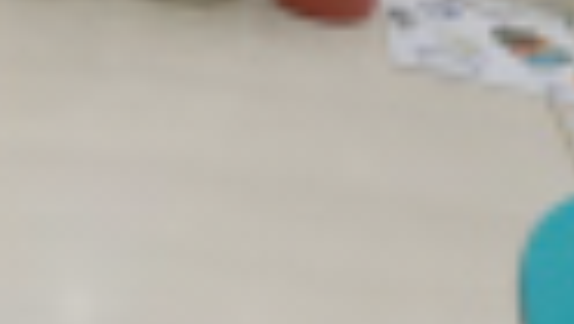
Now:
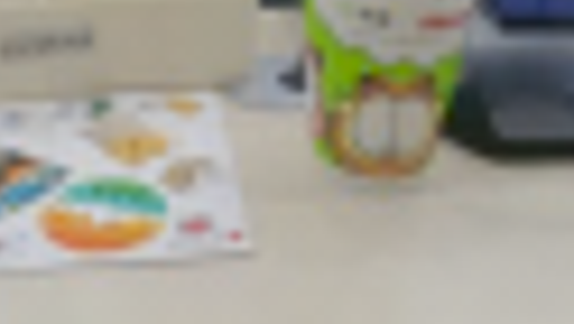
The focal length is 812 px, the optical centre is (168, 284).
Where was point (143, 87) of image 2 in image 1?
out of view
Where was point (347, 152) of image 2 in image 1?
out of view
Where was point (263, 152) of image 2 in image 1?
out of view
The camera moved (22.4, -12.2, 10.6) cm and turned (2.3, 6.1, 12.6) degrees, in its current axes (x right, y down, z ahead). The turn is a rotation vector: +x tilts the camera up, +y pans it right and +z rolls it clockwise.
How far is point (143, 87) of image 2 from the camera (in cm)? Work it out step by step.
In image 1: out of view, so can't triangulate
Depth by eye ≈ 44.3 cm
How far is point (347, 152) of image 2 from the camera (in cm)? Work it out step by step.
In image 1: out of view, so can't triangulate
Depth by eye ≈ 35.7 cm
